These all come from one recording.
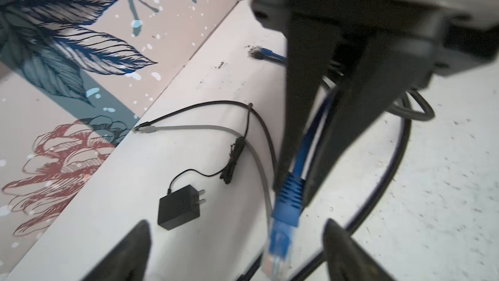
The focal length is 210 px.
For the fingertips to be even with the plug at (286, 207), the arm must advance 0.7 centimetres.
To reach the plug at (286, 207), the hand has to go right.
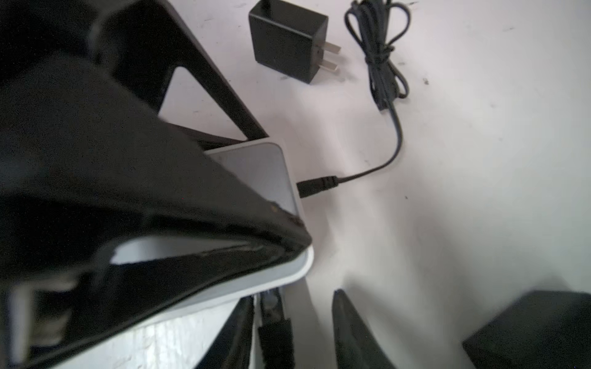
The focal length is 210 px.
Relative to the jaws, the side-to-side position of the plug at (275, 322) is 0.8 centimetres to the left.
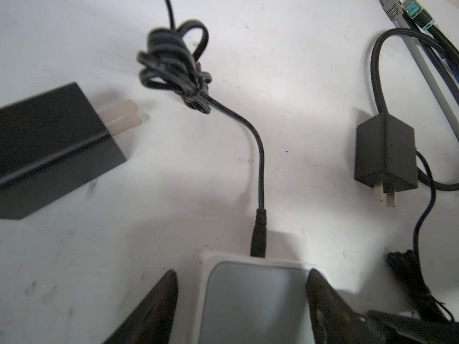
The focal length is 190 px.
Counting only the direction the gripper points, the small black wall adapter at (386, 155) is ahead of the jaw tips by 6.5 centimetres.
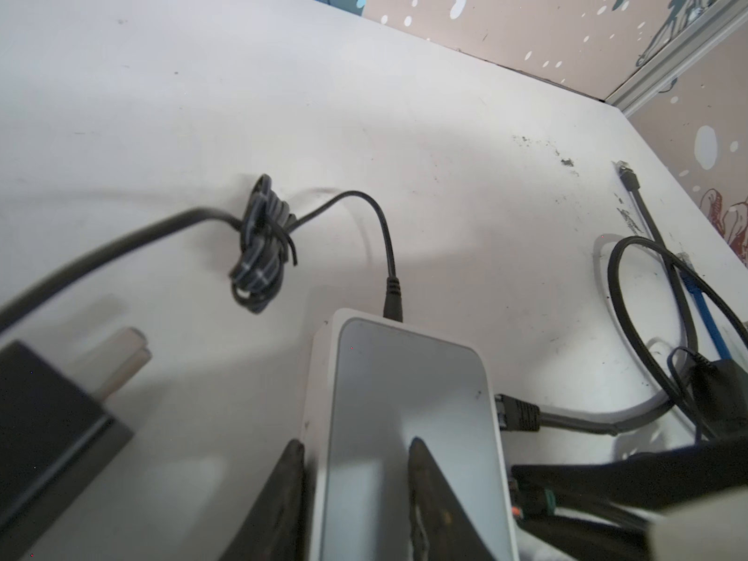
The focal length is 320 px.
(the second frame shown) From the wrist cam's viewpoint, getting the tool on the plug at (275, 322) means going down.
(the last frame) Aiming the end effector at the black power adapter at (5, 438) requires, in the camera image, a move up.
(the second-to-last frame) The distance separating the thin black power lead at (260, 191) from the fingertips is 4.9 centimetres.
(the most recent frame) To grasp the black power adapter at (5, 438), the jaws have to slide left.
